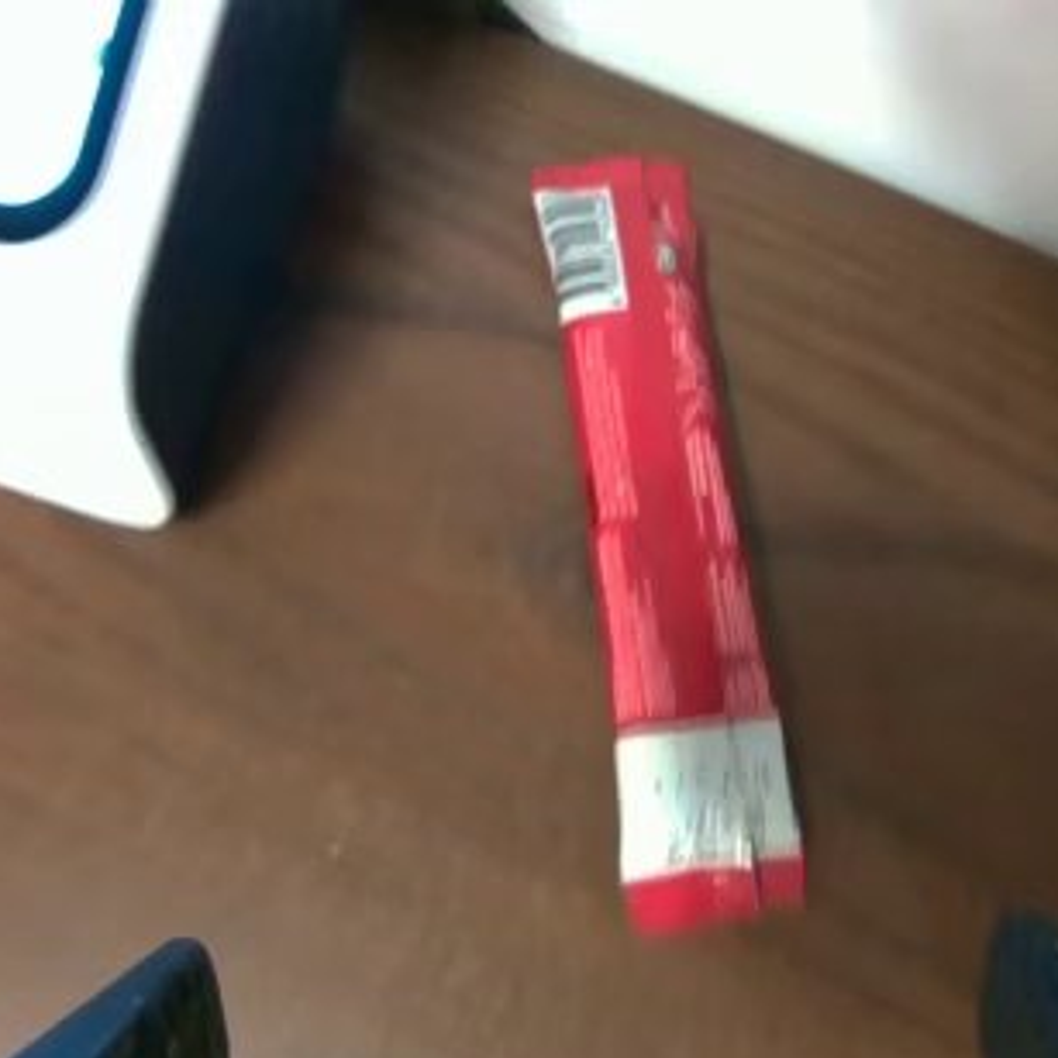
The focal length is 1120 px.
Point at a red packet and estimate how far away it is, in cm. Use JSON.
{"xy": [704, 787], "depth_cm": 19.9}
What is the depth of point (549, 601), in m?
0.22
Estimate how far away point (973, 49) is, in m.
0.21
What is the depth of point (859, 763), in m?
0.21
